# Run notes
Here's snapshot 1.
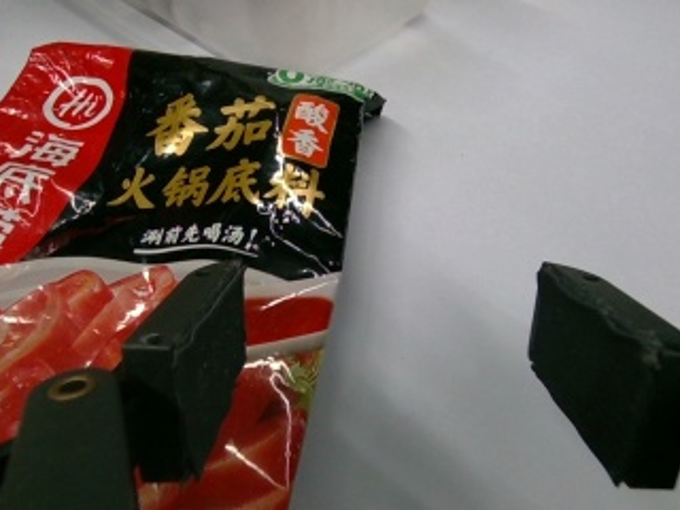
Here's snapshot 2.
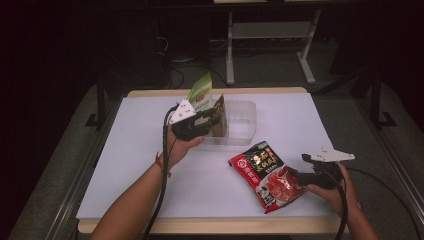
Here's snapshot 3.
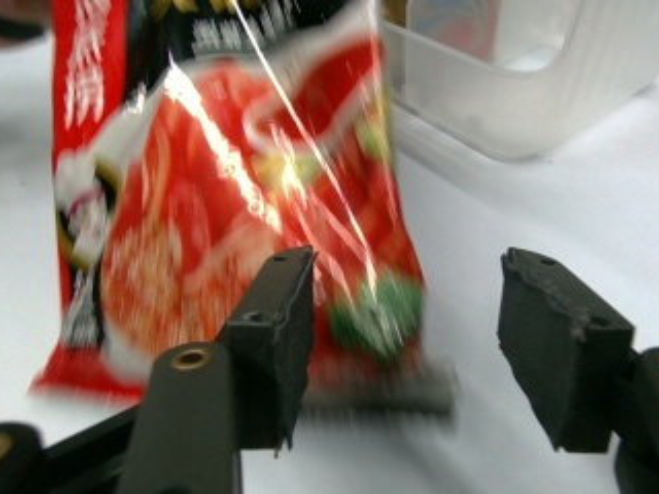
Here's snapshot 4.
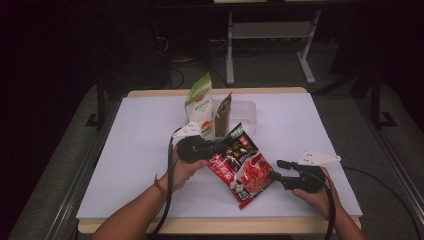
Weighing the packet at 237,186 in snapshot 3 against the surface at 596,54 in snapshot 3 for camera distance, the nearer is the packet at 237,186 in snapshot 3.
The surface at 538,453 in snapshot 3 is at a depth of five inches.
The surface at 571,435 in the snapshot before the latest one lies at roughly three inches from the camera.
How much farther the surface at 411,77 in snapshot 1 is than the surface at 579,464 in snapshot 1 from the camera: four inches.
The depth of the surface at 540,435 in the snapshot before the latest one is five inches.
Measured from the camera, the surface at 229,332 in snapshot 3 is three inches away.
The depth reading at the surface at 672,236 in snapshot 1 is seven inches.
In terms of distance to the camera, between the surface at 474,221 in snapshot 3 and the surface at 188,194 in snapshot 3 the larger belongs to the surface at 474,221 in snapshot 3.
